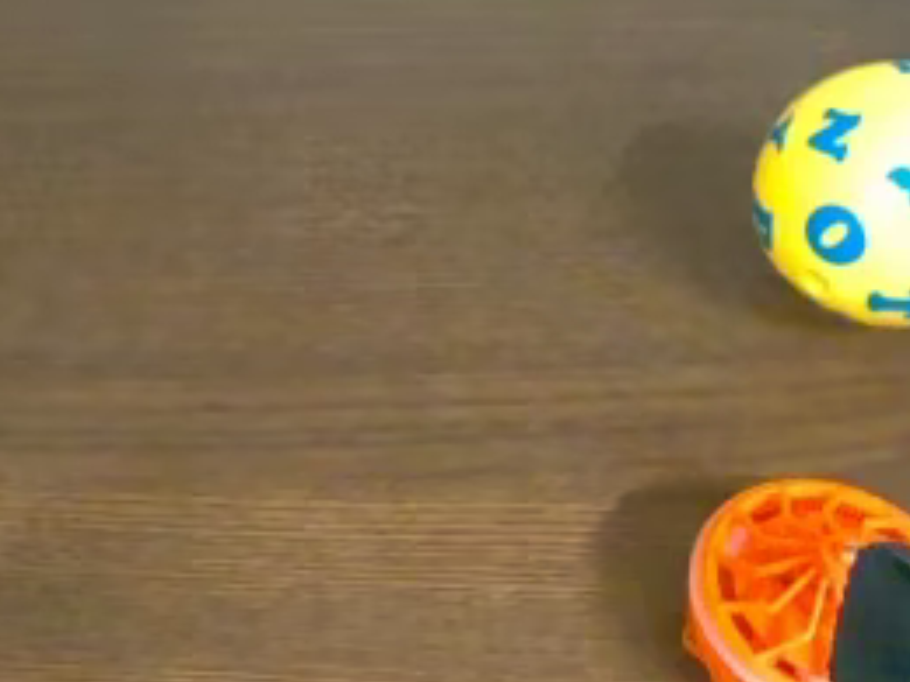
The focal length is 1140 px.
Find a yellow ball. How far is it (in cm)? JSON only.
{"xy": [901, 166], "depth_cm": 25.3}
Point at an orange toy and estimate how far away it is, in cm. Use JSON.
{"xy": [789, 526], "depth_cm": 22.7}
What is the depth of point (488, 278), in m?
0.32
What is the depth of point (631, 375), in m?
0.29
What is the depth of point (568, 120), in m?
0.37
